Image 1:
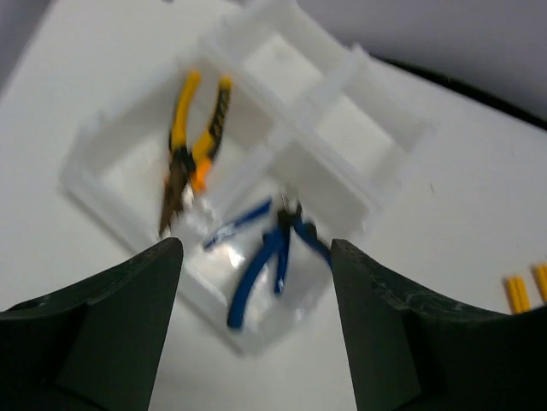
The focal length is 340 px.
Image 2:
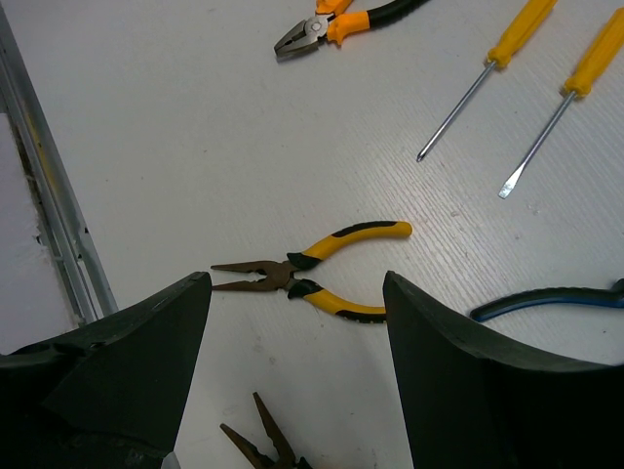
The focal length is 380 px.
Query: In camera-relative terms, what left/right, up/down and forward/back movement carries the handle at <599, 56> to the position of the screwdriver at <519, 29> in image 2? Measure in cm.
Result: 4.8 to the left / 2.8 up / 1.6 forward
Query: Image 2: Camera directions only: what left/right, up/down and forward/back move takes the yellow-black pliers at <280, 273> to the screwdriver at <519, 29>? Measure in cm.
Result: 18.2 to the right / 18.5 up / 1.4 back
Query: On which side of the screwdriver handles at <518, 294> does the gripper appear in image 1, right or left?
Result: left
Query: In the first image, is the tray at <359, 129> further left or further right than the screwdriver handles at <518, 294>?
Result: left
